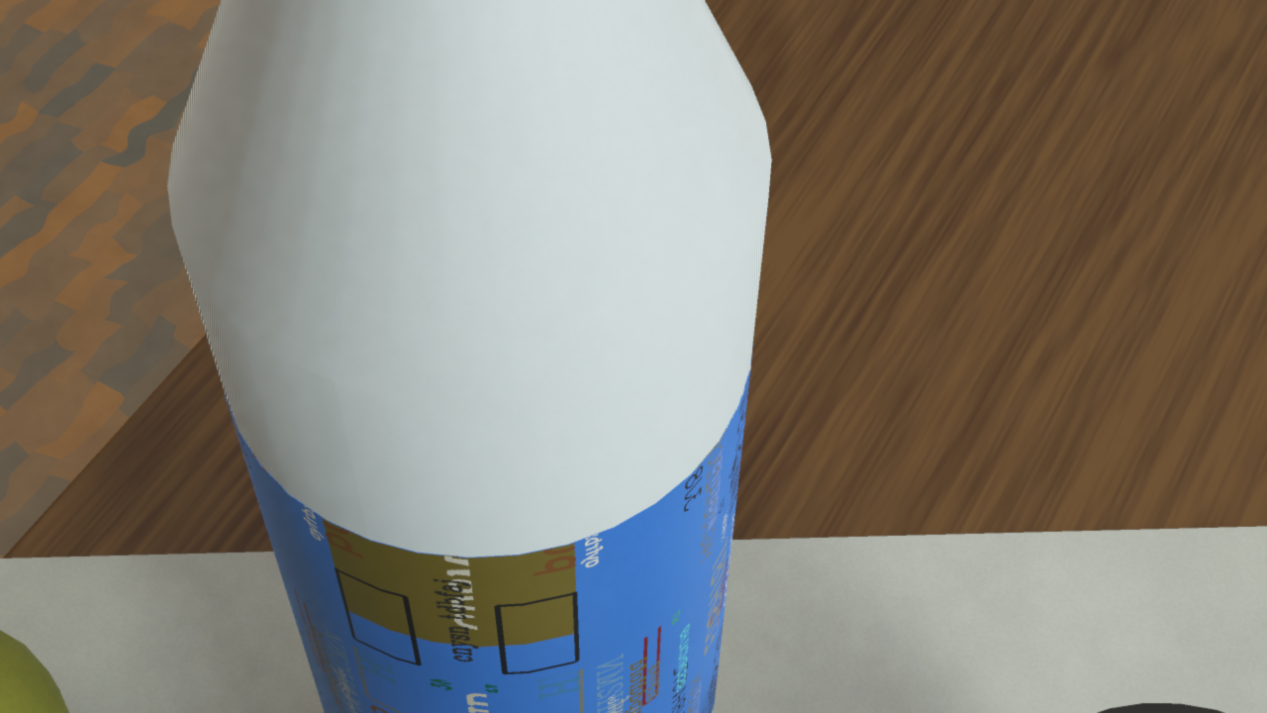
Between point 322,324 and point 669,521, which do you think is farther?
point 669,521

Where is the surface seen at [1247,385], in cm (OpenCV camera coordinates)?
(15.1, 0.7, 43.0)

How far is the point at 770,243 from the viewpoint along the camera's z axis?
1.495 ft

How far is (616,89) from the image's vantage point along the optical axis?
0.19m

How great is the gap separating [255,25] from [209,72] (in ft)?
0.05

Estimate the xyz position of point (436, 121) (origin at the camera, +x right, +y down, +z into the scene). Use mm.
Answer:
(-21, -24, 181)

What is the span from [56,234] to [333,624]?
1514mm

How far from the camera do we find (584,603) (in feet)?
0.80

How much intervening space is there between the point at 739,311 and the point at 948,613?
0.628 feet

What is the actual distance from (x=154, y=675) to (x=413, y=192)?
0.23 metres

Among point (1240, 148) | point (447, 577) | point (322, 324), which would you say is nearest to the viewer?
point (322, 324)

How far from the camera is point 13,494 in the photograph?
1504 millimetres

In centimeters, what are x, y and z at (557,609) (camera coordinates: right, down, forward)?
(-1.1, 3.5, 24.2)

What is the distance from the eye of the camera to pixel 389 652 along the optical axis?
256 millimetres

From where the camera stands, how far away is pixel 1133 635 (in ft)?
1.28

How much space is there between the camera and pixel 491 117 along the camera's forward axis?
0.596 ft

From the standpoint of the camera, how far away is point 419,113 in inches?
7.13

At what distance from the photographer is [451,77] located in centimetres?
17.9

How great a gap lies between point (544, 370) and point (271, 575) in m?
0.21

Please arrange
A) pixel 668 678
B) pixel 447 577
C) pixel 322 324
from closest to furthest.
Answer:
pixel 322 324, pixel 447 577, pixel 668 678

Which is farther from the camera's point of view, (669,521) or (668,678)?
(668,678)

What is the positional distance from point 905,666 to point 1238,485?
9.6 cm

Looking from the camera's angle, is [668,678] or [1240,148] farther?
[1240,148]
